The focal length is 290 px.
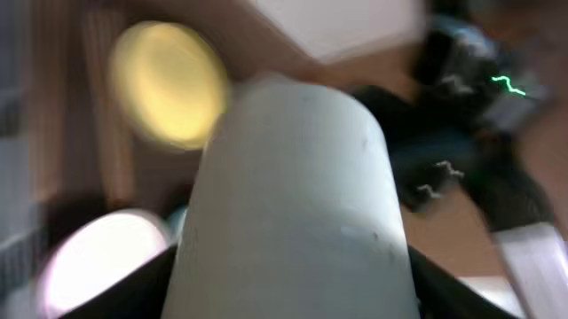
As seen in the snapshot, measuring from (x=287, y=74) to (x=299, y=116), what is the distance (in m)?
0.751

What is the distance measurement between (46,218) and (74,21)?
211 millimetres

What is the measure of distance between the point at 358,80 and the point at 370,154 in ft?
3.311

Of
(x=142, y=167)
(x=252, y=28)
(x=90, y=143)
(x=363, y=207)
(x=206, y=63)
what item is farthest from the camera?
(x=252, y=28)

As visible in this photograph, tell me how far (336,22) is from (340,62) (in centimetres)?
26.9

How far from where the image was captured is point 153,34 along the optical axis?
0.393 metres

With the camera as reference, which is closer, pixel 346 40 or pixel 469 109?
pixel 469 109

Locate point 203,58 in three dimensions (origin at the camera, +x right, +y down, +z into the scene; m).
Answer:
(-0.137, -0.170, 0.479)

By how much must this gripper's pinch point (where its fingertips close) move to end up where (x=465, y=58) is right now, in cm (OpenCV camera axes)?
(12.7, -10.6, 10.6)

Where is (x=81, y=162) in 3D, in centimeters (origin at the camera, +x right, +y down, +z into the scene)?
(-21.5, 0.3, 30.0)

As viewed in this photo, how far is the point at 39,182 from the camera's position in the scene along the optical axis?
0.874ft

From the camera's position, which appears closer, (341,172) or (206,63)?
(341,172)

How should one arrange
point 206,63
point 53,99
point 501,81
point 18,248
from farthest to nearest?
point 206,63 → point 53,99 → point 18,248 → point 501,81

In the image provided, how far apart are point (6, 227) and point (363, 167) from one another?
0.304 meters

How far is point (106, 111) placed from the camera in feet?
1.090

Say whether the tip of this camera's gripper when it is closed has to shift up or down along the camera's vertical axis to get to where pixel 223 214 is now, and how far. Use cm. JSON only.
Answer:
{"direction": "up", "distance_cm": 2.0}

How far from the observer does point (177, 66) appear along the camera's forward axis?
0.437 meters

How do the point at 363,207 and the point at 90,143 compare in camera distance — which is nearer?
the point at 363,207

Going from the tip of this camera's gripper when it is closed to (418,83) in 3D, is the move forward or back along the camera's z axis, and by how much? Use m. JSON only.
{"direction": "forward", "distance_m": 0.140}

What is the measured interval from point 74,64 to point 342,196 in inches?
13.96

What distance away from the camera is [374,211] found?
0.246ft

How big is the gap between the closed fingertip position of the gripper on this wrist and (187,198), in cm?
36.1

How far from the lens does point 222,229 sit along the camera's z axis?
0.220 ft

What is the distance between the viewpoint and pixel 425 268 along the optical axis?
75 mm

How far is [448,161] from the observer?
0.620 feet

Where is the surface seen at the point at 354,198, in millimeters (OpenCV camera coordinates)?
(17, 10, 74)

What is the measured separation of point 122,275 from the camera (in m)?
0.317
